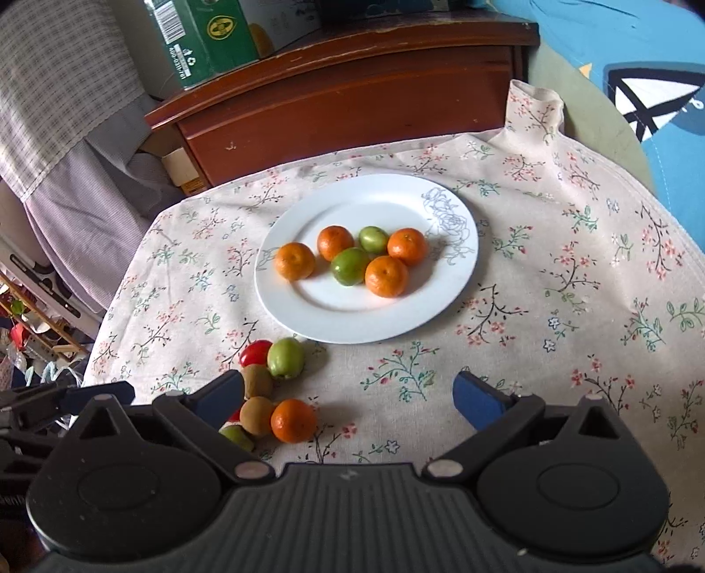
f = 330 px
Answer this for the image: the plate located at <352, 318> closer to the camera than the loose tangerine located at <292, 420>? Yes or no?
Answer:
No
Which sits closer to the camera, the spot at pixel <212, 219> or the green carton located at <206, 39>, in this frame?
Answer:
The green carton located at <206, 39>
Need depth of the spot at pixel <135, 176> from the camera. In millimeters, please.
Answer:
491 millimeters
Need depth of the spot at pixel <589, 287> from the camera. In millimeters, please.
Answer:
215 millimeters
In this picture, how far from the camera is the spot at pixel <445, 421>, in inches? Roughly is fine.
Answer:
8 inches
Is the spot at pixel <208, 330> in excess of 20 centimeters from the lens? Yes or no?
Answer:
Yes
